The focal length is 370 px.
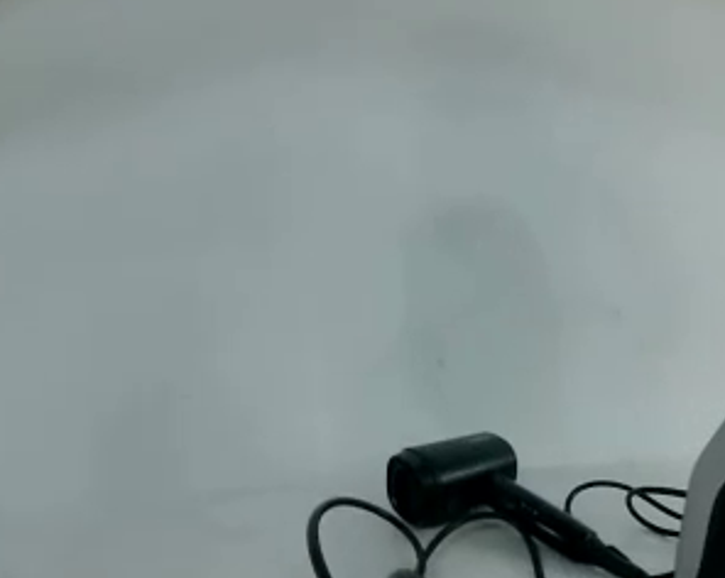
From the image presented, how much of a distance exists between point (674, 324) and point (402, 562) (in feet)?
1.602

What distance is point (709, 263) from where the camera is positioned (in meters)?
0.419

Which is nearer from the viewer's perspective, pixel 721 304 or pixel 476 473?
pixel 476 473

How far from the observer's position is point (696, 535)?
0.292 feet

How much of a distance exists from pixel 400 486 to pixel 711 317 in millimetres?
521

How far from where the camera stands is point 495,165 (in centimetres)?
48.1

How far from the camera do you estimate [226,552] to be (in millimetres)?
271

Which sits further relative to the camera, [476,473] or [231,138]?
[231,138]

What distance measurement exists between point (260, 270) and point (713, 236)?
0.657 m

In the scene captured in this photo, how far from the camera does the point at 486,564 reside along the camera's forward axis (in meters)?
0.216

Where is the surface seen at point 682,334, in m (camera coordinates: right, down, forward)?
(0.452, 0.036, 0.407)

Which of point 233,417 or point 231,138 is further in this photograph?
point 231,138

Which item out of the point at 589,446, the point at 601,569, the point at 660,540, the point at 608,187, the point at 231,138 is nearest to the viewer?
the point at 601,569

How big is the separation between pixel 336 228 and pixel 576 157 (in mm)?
337

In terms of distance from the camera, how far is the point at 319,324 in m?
0.475

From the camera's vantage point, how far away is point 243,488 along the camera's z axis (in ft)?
1.495

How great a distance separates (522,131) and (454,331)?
0.966 ft

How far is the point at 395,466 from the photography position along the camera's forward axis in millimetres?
315

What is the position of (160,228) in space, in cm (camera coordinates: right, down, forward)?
(-27.5, -9.1, 52.6)

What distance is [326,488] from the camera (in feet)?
1.386

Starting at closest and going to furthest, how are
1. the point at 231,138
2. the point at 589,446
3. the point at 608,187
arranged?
the point at 589,446, the point at 608,187, the point at 231,138

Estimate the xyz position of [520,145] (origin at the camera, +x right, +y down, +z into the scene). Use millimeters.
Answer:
(199, -204, 482)

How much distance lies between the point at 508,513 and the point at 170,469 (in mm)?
455
